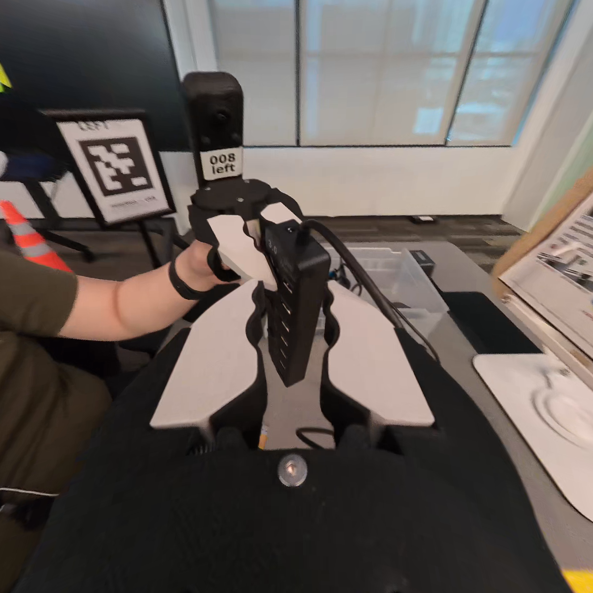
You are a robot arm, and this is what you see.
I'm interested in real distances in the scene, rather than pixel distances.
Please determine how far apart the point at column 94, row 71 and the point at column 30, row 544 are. Approximately 160 centimetres
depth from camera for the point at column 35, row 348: Approximately 36 centimetres
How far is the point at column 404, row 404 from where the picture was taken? Approximately 7 centimetres
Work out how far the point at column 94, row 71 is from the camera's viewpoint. Approximately 109 centimetres
